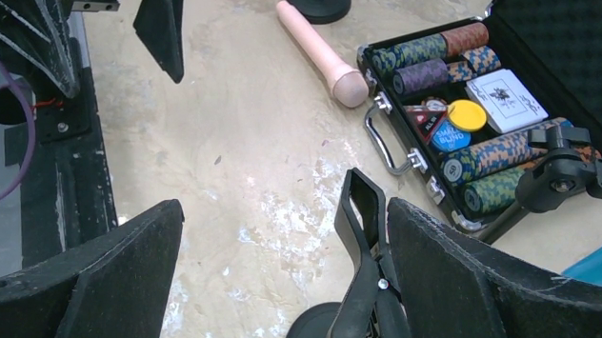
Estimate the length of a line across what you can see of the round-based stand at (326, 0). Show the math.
Physical size ≈ 10.5 cm
Opposite edges: (287, 0), (350, 0)
Size in pixels = 350 − 287 = 63 px
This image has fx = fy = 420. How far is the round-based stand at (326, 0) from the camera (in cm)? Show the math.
Distance = focal length × physical size ÷ size in pixels = 420 × 10.5 ÷ 63 = 70.0 cm
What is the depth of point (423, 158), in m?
0.498
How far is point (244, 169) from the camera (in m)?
0.541
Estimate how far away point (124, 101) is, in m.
0.608
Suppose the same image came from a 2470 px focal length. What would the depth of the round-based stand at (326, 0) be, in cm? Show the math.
Distance = focal length × physical size ÷ size in pixels = 2470 × 10.5 ÷ 63 = 411.7 cm
